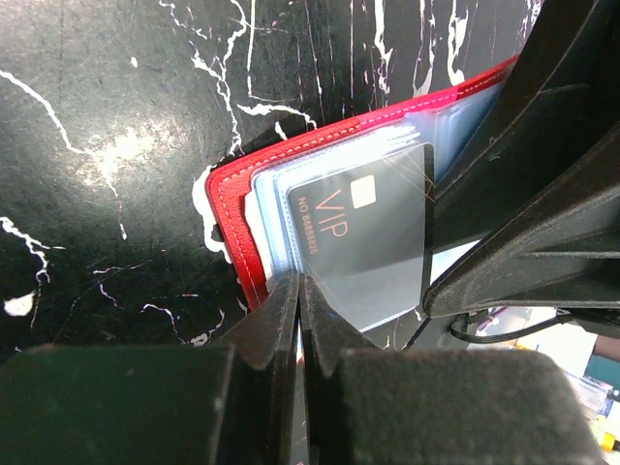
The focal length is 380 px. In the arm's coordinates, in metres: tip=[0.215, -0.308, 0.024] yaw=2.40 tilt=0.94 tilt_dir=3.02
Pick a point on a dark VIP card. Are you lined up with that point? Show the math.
Dark VIP card: at (362, 218)
Spot straight below the gripper: (281, 274)
Gap right in the image ≈ 0.017 m
Gap up in the image ≈ 0.026 m
Image right, in the arm's axes = (cos(yaw), sin(yaw)) = (cos(2.40), sin(2.40)) = (-0.737, 0.675)
Image up, in the arm's axes = (-sin(yaw), cos(yaw)) = (-0.675, -0.737)
Move = gap right × image right + gap up × image up = 0.017 × (-0.737, 0.675) + 0.026 × (-0.675, -0.737) = (-0.030, -0.008) m
New position = tip + move = (0.215, -0.308) + (-0.030, -0.008) = (0.185, -0.316) m
Distance to move = √((-0.030)² + (-0.008)²) = 0.031 m
Lined up (within 0.02 m)? 0.031 ≥ 0.02, so no
